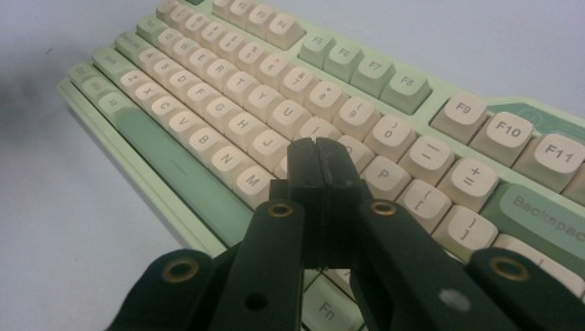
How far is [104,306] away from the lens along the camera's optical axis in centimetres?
14.4

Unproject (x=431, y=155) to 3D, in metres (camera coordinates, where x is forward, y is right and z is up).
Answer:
(0.125, 0.058, 0.004)

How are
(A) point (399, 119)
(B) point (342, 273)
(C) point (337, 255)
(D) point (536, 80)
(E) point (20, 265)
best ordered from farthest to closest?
(D) point (536, 80), (E) point (20, 265), (A) point (399, 119), (B) point (342, 273), (C) point (337, 255)

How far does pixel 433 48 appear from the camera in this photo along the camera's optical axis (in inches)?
8.20

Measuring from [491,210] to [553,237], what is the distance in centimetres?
1.9

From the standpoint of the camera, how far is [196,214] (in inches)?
5.45

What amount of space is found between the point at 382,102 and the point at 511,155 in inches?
2.32

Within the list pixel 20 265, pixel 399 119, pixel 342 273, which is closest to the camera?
pixel 342 273

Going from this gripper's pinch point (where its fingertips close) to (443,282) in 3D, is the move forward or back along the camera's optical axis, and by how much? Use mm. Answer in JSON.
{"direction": "back", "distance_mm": 61}

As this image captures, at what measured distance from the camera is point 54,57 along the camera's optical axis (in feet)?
0.85

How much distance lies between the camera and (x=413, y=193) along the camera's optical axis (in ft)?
0.40

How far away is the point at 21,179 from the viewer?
0.19 m

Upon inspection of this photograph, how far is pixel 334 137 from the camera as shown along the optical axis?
5.57 inches

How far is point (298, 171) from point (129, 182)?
0.14 meters

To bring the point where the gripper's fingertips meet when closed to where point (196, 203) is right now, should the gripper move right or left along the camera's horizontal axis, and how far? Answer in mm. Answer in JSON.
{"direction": "left", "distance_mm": 52}

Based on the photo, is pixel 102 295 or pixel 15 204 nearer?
pixel 102 295

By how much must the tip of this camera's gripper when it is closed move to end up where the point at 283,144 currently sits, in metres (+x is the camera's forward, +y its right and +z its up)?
(0.032, -0.013, 0.017)

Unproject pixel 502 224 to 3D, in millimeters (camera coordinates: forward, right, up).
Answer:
(110, 78, -22)

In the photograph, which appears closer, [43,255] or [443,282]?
[443,282]

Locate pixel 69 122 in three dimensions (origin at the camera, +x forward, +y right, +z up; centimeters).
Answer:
(21.4, -16.0, 3.1)

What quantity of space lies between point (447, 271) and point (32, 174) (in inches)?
9.51

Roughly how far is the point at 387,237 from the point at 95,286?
15.4 centimetres

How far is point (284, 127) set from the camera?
5.86 inches

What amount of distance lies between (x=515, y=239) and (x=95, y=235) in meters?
0.20

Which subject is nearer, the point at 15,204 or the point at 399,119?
the point at 399,119

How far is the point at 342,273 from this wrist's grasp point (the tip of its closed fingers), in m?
0.03

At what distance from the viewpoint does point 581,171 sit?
11.1cm
